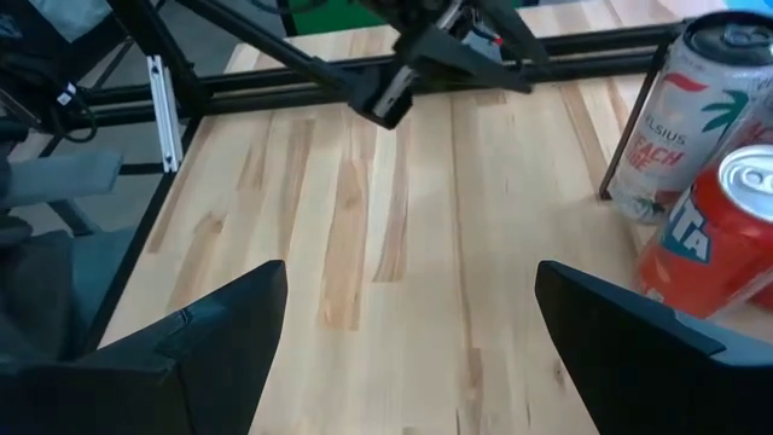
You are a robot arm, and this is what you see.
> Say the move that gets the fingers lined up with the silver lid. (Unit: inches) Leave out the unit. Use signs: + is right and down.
+7.4, -0.3
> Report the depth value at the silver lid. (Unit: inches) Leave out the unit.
8.3
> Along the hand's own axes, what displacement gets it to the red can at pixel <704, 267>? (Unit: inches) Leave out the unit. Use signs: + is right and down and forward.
+7.1, +2.2, +4.3
